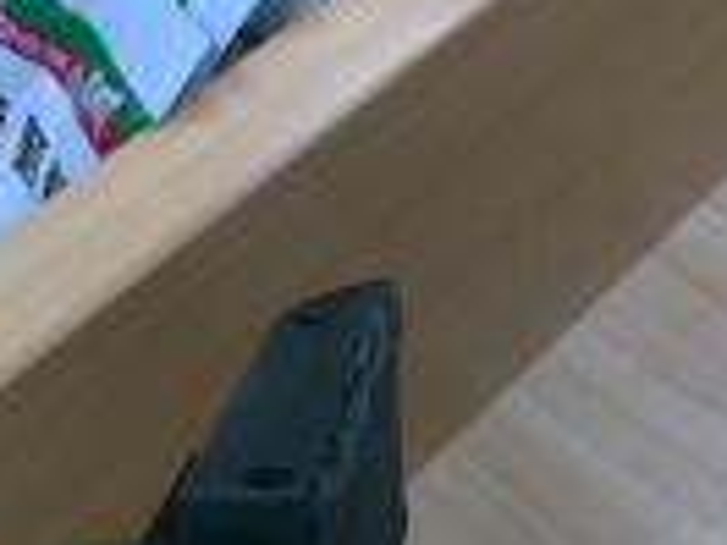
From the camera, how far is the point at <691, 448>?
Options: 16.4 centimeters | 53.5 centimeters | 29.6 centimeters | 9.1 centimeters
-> 16.4 centimeters
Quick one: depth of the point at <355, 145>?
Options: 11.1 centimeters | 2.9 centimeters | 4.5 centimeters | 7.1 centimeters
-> 11.1 centimeters
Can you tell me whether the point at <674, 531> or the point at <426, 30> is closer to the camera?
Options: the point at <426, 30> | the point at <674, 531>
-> the point at <426, 30>
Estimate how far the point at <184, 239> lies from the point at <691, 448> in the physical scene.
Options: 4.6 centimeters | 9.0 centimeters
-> 9.0 centimeters
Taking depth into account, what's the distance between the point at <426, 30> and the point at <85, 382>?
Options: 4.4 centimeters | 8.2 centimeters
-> 4.4 centimeters
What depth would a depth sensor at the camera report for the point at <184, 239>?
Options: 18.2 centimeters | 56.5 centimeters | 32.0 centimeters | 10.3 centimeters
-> 10.3 centimeters
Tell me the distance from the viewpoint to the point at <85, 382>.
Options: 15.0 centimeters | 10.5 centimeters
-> 10.5 centimeters
